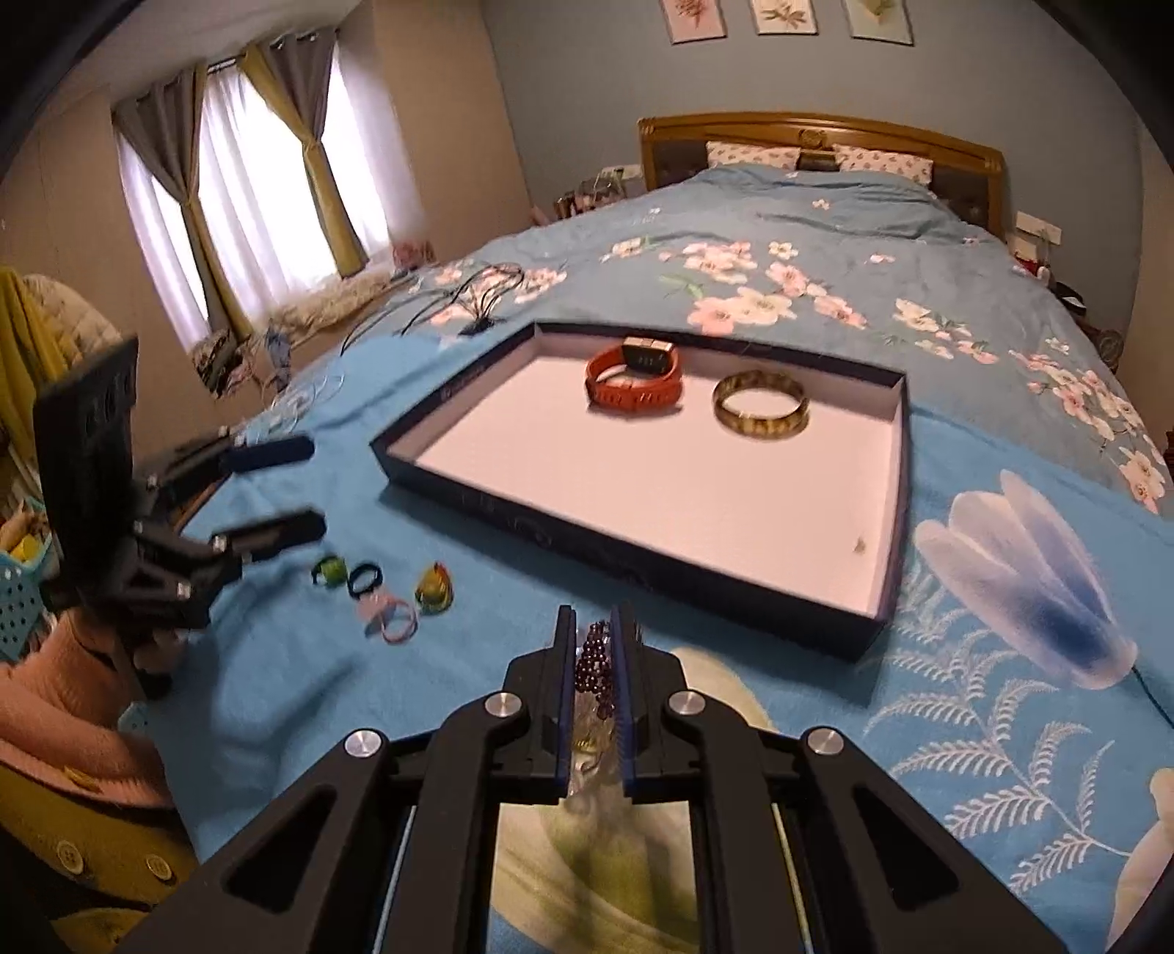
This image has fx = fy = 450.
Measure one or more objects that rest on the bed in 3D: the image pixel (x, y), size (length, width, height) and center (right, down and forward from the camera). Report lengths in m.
shallow white box: [800, 538]; [0.307, 0.199, 0.031]; [0.029, -0.035, 0.259] m

